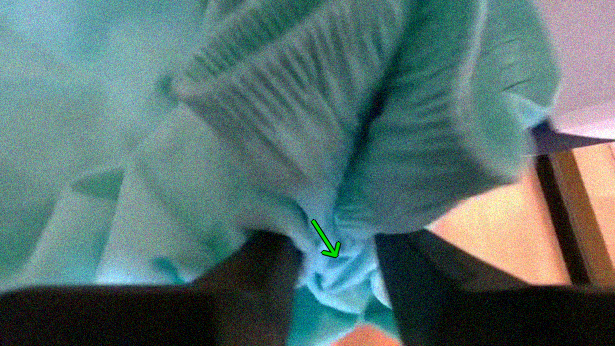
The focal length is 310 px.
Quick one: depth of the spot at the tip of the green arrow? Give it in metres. 0.092
